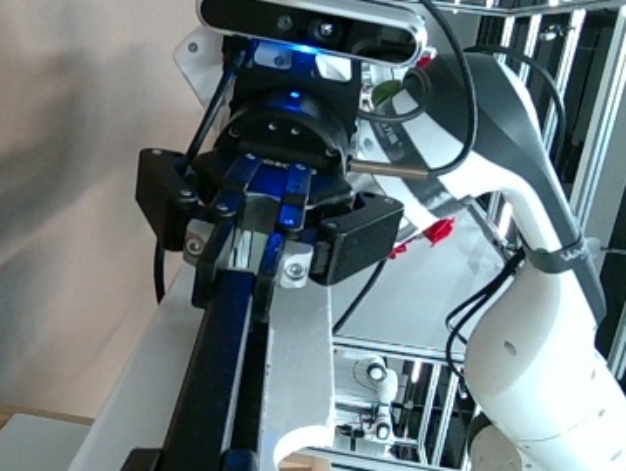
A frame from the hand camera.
Which is nearer to the camera, would you say: the spot at [54, 449] or the spot at [82, 35]? Reply in plain English. Answer: Depth-wise, of the spot at [54, 449] and the spot at [82, 35], the nearer is the spot at [54, 449].
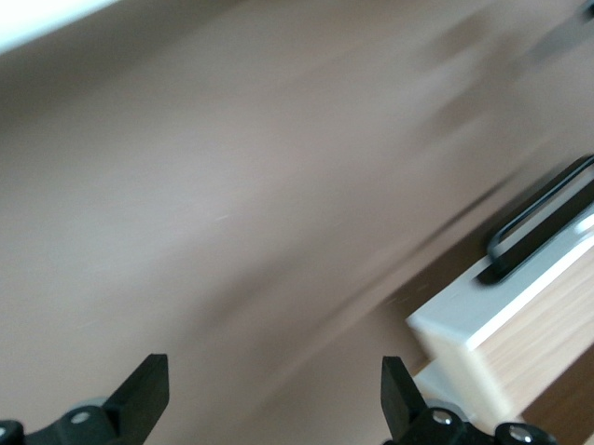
Which is nearer to the camera, would you say: the spot at [73, 83] or the spot at [344, 57]? Reply in plain English. Answer: Depth-wise, of the spot at [73, 83] and the spot at [344, 57], the nearer is the spot at [73, 83].
